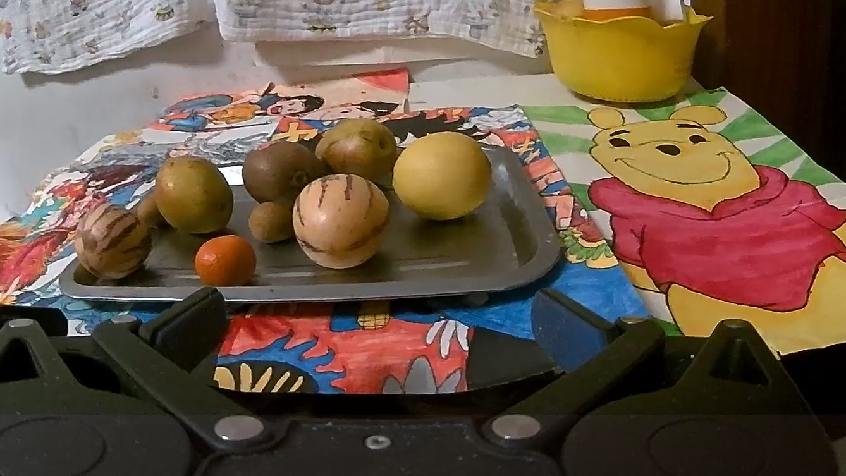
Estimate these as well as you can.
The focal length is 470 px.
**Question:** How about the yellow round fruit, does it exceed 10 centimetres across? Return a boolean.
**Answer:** false

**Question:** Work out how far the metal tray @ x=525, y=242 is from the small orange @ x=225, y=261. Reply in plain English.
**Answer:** Roughly 16.1 centimetres in a straight line.

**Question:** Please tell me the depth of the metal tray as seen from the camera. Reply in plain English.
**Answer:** It's about 24.6 centimetres away.

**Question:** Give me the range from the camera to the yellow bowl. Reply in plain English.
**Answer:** About 41.7 centimetres.

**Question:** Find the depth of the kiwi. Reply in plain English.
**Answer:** Maybe 32.2 centimetres.

